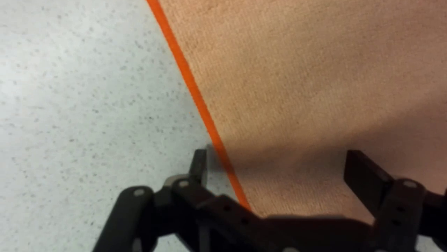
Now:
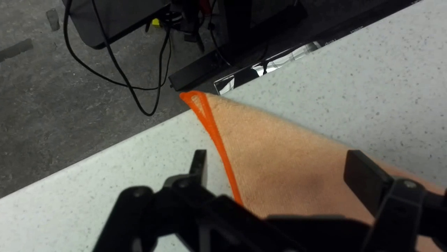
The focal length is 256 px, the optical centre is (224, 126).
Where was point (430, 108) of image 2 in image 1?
out of view
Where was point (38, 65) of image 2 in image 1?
out of view
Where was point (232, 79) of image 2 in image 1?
out of view
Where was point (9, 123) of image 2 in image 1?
out of view
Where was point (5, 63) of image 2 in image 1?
out of view
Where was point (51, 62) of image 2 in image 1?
out of view
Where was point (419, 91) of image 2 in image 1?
out of view
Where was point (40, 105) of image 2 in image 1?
out of view
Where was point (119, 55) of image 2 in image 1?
out of view
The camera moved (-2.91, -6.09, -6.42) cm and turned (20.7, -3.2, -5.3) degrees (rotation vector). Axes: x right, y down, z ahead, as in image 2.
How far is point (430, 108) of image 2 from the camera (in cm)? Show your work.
Same point in image 1: out of view, so can't triangulate
Depth by eye: about 21.0 cm
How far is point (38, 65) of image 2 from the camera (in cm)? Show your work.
Same point in image 1: out of view, so can't triangulate
Depth by eye: about 122.4 cm
